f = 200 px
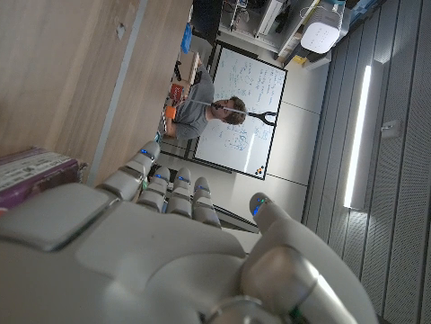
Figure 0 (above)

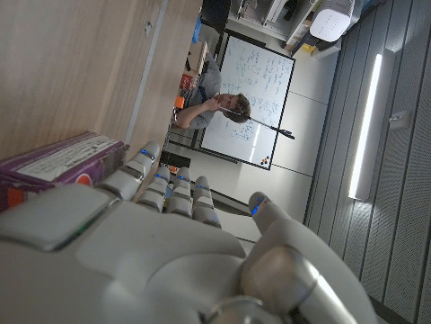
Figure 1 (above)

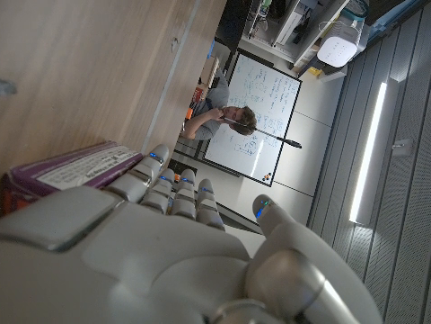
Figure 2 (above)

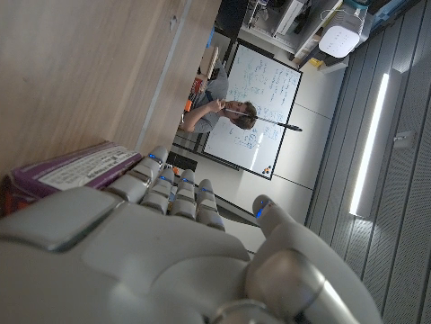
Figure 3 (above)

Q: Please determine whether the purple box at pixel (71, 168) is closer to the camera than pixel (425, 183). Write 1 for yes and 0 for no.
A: 1
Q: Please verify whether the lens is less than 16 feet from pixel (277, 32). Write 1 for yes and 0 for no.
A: 1
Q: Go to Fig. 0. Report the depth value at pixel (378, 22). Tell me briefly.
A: 6 feet, roughly.
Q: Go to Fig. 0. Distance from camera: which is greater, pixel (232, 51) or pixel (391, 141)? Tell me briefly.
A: Pixel (232, 51), it's more distant.
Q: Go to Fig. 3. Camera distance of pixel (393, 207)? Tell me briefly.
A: Depth: 5 feet.
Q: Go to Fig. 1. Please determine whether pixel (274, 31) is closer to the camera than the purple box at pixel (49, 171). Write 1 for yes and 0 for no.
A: 0
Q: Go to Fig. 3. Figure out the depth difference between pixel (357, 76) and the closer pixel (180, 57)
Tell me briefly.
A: Roughly 7 feet.
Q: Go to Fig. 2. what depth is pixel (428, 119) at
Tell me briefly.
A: The depth is 5 feet.
